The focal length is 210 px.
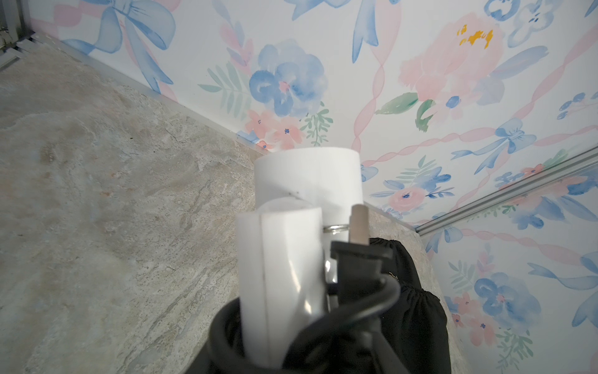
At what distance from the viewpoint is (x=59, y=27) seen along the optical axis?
33.4 centimetres

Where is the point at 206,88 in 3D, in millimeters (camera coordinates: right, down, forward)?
(-174, -188, 412)

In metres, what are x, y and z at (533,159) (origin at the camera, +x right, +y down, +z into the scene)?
(0.710, -0.087, 0.621)

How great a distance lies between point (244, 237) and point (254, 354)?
0.120ft

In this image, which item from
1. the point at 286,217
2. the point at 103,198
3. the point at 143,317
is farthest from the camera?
the point at 103,198

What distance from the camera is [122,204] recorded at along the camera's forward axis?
0.272 meters

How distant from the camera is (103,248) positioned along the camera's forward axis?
0.240 m

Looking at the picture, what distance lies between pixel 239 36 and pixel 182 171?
0.769 ft

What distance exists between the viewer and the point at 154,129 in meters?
0.351

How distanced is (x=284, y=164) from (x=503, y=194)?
0.951m

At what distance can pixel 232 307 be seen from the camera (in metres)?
0.082

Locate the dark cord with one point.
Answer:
[356, 311]

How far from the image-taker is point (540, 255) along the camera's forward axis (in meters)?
0.621

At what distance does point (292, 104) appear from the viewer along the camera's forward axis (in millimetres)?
449

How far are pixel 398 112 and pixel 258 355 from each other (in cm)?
52.9

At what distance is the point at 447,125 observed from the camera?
20.31 inches

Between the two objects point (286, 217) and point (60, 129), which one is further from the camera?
point (60, 129)

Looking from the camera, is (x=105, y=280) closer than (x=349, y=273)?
No
